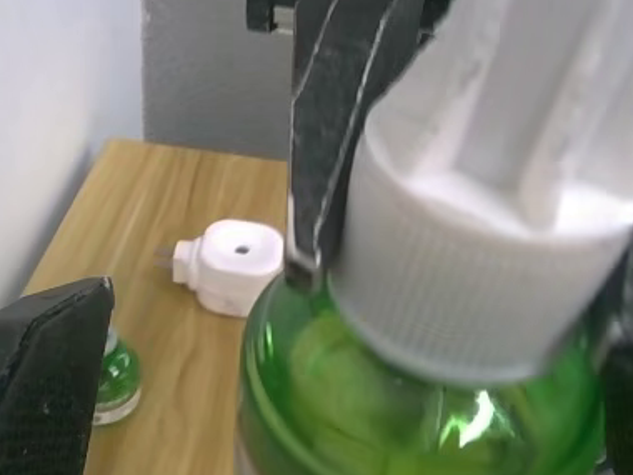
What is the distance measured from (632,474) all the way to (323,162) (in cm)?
5.5

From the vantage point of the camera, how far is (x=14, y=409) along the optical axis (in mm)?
66

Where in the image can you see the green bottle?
(422, 459)

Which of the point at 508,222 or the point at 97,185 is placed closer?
the point at 508,222

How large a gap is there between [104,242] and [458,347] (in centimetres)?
44.1

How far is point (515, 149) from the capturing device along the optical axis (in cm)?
6.6

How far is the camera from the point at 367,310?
0.075 meters

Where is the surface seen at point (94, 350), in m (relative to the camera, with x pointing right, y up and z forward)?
(-0.030, -0.015, 0.089)

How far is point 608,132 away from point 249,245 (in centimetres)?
38.5

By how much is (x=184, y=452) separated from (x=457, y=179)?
1.128ft

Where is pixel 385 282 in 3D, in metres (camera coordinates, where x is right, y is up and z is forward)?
(0.007, -0.005, 0.070)

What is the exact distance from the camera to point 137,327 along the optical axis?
1.398 feet

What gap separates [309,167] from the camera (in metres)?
0.074

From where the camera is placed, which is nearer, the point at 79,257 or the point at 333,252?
the point at 333,252

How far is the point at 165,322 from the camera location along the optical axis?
17.06 inches

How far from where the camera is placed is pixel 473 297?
67 millimetres

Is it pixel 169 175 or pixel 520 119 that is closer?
pixel 520 119

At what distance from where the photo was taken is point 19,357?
69 mm
